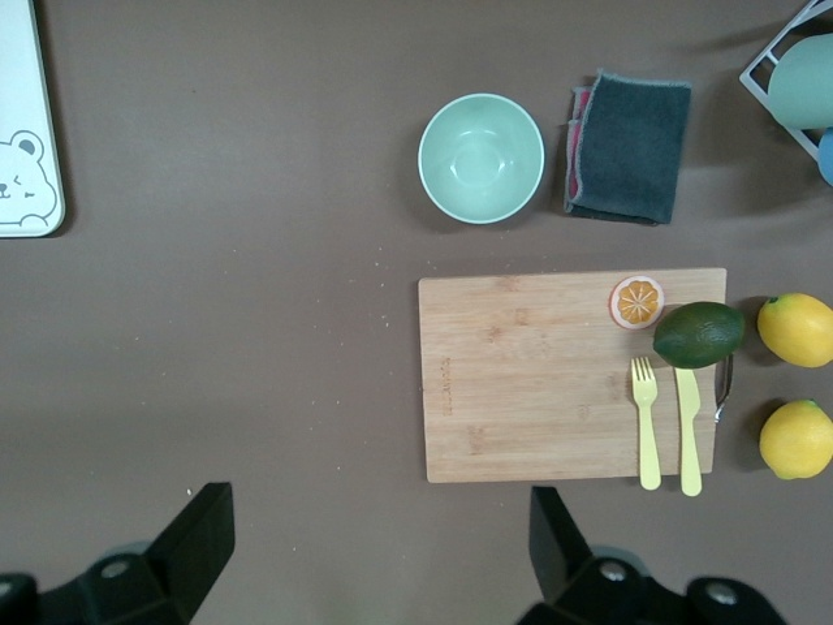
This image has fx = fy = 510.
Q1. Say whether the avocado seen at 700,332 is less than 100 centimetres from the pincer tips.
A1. Yes.

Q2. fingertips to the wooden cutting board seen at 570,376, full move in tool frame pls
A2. Right 18.2 centimetres, then down 5.5 centimetres, then forward 38.9 centimetres.

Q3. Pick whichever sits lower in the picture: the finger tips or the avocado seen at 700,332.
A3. The finger tips.

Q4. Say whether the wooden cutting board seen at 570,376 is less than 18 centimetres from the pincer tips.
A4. No.

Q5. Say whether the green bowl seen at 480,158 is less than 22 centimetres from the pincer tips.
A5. No.

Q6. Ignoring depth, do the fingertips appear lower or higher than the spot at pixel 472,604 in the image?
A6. Higher.

